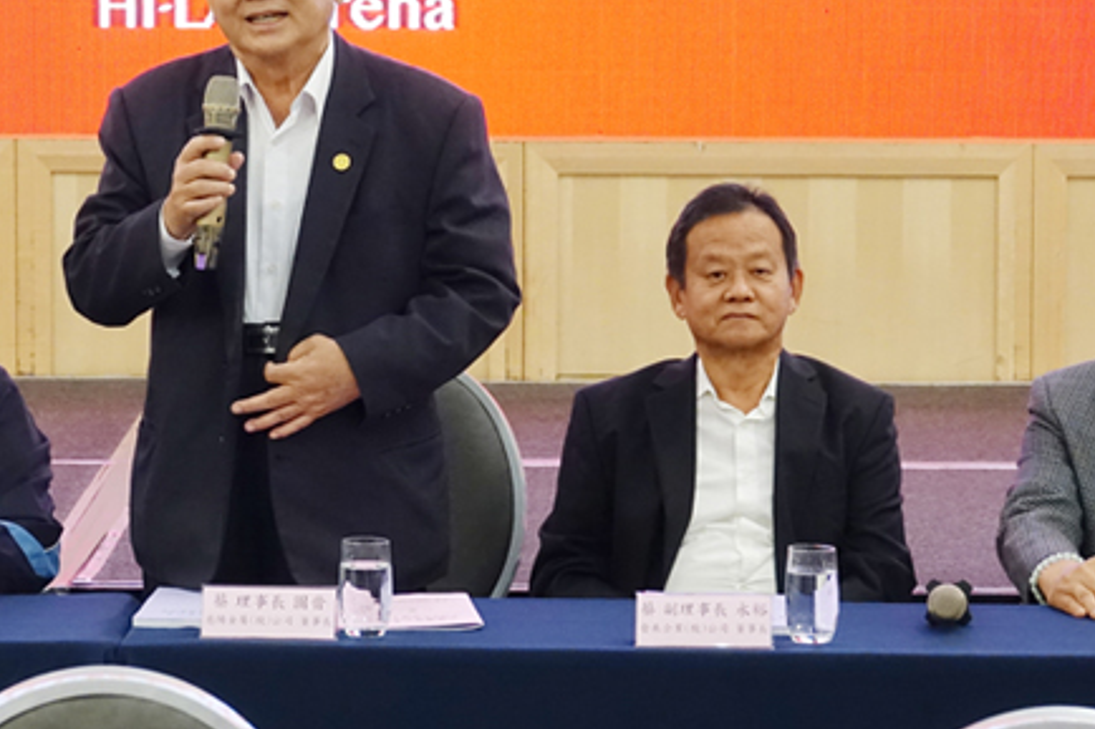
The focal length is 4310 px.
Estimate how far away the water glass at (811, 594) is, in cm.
534.3
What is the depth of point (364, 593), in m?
5.357
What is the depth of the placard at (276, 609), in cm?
537.7
